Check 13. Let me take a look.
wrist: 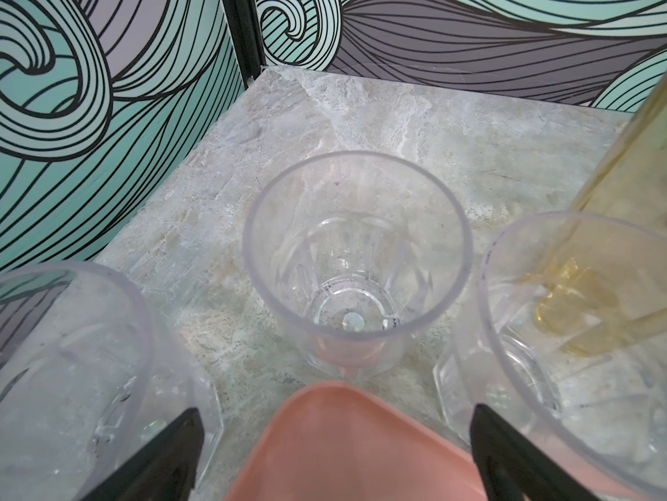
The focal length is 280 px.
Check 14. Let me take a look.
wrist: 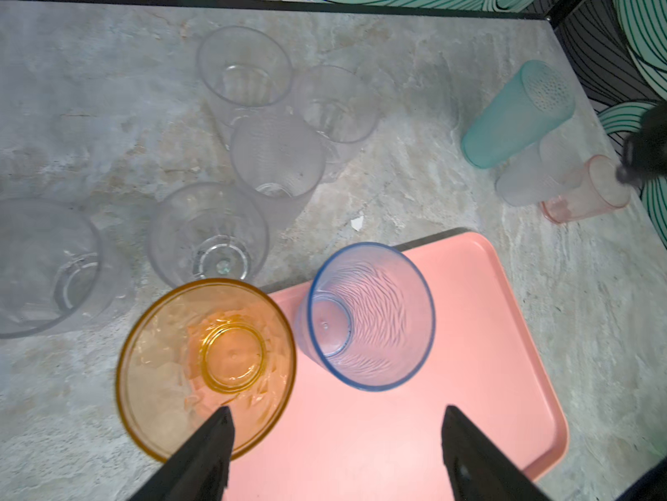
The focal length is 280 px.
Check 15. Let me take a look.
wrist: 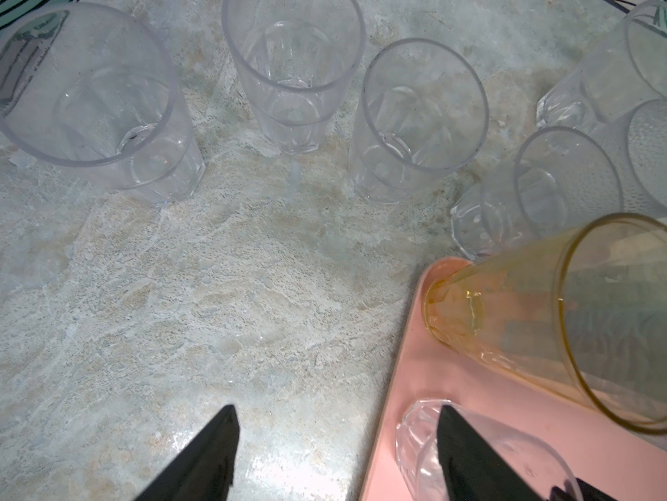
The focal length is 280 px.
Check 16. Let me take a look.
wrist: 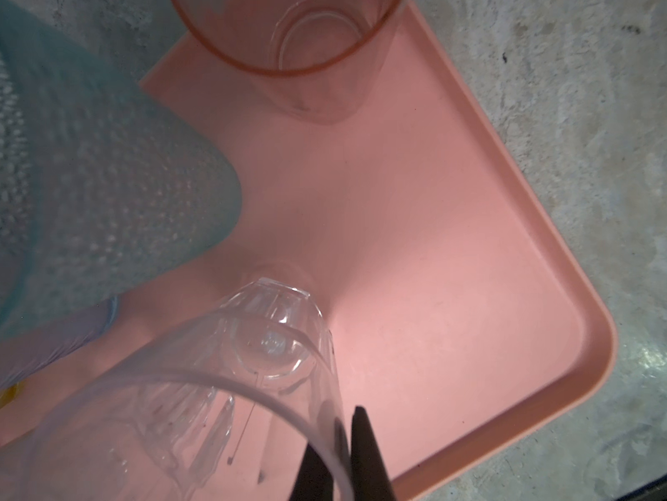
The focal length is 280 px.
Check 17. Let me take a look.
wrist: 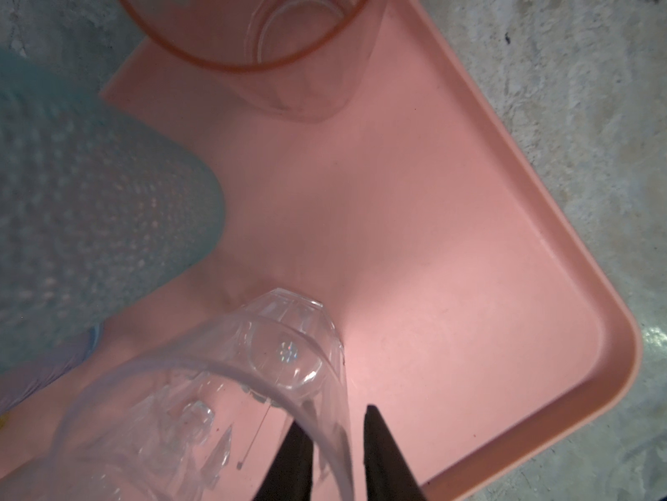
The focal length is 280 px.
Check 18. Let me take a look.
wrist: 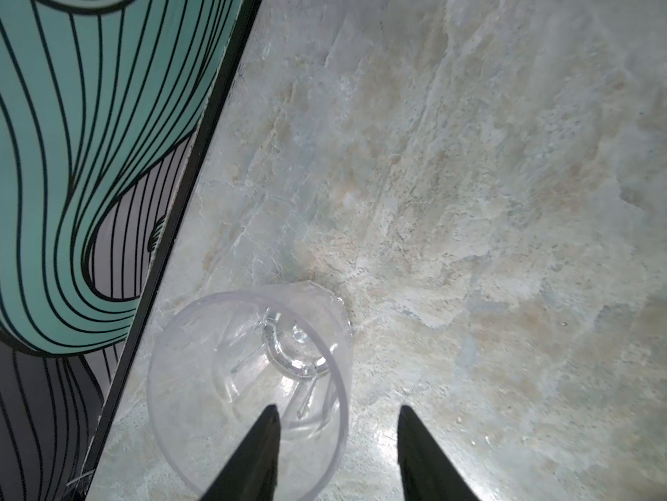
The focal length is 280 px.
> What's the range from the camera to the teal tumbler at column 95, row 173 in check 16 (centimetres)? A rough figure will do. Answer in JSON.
{"value_cm": 6}
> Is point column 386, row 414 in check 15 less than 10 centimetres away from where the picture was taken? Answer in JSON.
{"value": false}
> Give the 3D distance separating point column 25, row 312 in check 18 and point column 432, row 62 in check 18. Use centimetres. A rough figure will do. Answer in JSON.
{"value_cm": 31}
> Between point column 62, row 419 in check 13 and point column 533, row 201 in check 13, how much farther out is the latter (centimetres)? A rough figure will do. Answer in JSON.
{"value_cm": 8}
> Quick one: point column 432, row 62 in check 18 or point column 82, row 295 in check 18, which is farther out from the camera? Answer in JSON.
{"value": "point column 82, row 295 in check 18"}
